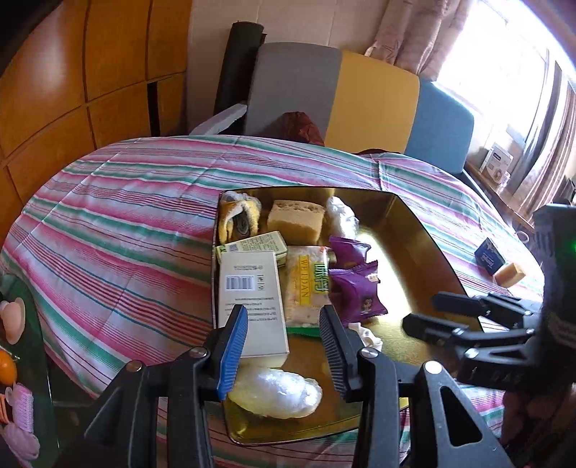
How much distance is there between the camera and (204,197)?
0.34 m

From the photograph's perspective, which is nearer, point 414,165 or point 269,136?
point 414,165

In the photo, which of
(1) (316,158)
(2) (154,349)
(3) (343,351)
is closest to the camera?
(3) (343,351)

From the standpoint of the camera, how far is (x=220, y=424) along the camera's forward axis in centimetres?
14.1

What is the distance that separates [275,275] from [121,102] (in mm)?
1021

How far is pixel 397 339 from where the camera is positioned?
8.41 inches

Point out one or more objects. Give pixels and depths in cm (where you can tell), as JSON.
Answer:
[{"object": "striped sofa", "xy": [360, 97], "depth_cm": 74.8}, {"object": "blue box", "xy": [488, 256]}, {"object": "green box", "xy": [255, 247]}, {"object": "gold tray", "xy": [413, 252], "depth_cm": 29.2}, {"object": "WEIDAN packet", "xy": [306, 284], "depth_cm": 21.5}, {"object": "yellow sponge", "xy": [295, 219], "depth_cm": 25.8}]

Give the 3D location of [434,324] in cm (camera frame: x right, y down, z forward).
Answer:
(10.3, 5.0, 11.8)

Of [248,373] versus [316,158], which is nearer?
[248,373]

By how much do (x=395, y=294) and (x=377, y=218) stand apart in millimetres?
145

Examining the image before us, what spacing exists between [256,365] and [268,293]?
0.195 feet

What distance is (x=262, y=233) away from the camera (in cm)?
24.5

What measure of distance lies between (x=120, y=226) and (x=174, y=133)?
1.08 m

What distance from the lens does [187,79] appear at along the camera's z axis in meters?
0.96

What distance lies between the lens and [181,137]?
0.50 m

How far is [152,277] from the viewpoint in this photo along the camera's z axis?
23.0cm

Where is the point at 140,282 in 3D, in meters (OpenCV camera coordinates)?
(-0.169, 0.038, 0.222)

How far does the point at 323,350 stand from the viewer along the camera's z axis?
0.20 m
